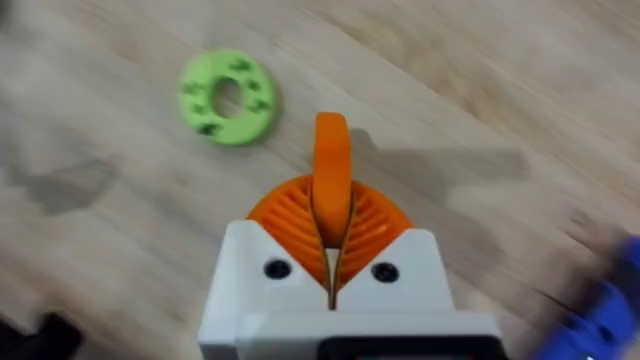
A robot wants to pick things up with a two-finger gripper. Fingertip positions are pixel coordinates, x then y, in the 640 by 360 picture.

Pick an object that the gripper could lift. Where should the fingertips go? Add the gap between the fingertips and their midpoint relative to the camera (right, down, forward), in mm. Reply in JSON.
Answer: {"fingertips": [[230, 105], [255, 48]], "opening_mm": 60, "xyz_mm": [-79, -94, 352]}

